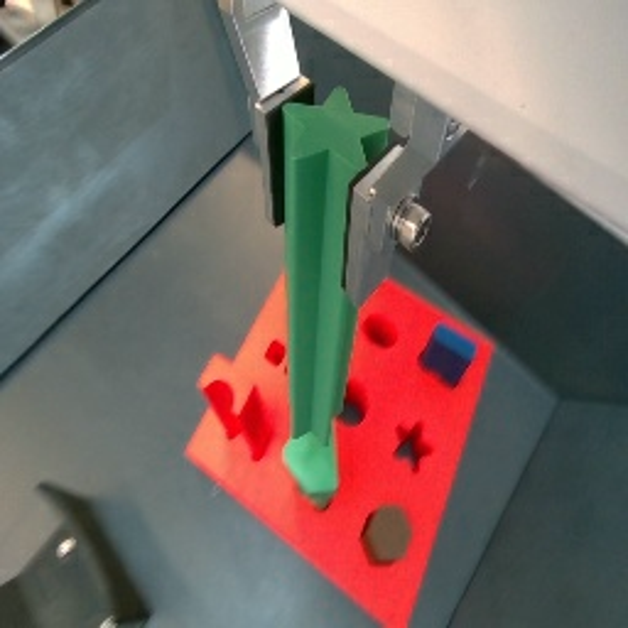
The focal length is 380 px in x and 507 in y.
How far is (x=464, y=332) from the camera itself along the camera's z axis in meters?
0.407

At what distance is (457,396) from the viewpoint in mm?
380

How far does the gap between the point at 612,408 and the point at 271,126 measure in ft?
1.368

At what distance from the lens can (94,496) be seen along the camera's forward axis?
16.07 inches

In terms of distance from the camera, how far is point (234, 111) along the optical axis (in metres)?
0.571

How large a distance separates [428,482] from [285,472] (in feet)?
0.434

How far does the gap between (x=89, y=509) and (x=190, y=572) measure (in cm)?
11.8

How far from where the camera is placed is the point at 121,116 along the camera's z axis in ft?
1.644

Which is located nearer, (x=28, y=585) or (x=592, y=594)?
(x=592, y=594)

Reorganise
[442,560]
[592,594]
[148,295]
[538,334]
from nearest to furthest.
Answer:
1. [592,594]
2. [442,560]
3. [538,334]
4. [148,295]

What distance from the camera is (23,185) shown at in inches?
17.95

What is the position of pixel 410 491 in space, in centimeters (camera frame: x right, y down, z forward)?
(9.5, 12.3, 35.0)

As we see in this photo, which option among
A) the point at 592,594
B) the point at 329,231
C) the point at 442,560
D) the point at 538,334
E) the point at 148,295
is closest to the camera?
the point at 329,231

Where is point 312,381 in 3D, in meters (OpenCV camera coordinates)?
(0.003, 0.027, 0.203)

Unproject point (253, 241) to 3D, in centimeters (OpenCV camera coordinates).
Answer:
(-7.1, -7.3, 51.7)

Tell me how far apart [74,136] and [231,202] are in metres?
0.203

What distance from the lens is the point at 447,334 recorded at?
0.349m

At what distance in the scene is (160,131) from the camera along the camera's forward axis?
525 mm

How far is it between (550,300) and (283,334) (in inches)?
10.80

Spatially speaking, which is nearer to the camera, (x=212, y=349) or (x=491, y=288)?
(x=491, y=288)

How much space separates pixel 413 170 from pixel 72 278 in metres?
0.499

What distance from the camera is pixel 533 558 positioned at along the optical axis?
339 millimetres
